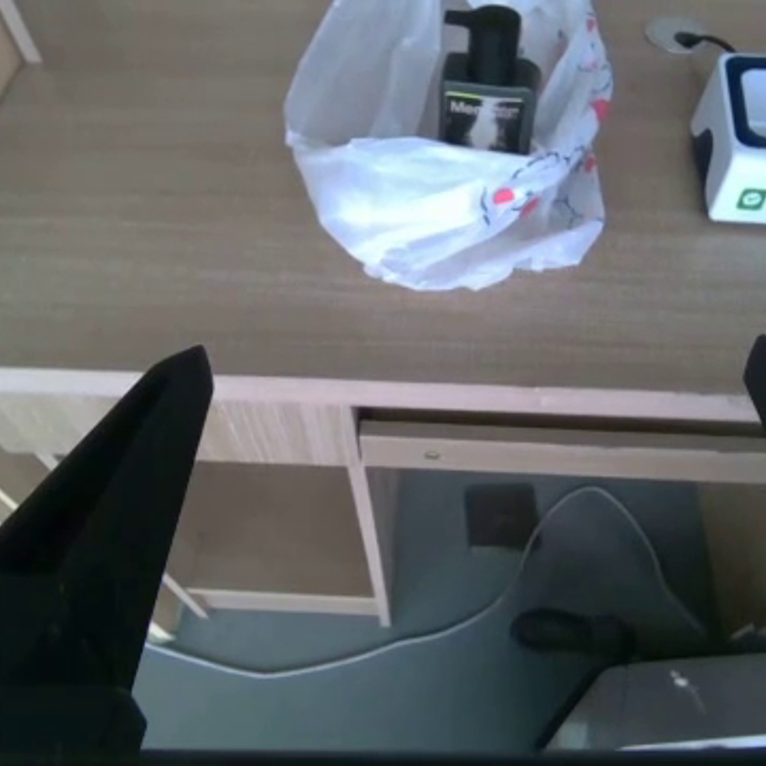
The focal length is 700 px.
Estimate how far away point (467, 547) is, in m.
1.122
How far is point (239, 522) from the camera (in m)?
1.034
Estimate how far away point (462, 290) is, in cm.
47.8
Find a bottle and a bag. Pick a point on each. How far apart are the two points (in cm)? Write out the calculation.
Bottle: pixel (488, 88), depth ≈ 43.9 cm
Bag: pixel (450, 215), depth ≈ 43.3 cm
Gap across the image ≈ 8.6 cm
Depth gap = 43.9 − 43.3 = 0.6 cm
Straight-line distance = √(gap across the image² + depth gap²) = √(8.6² + 0.6²) = 8.6 cm
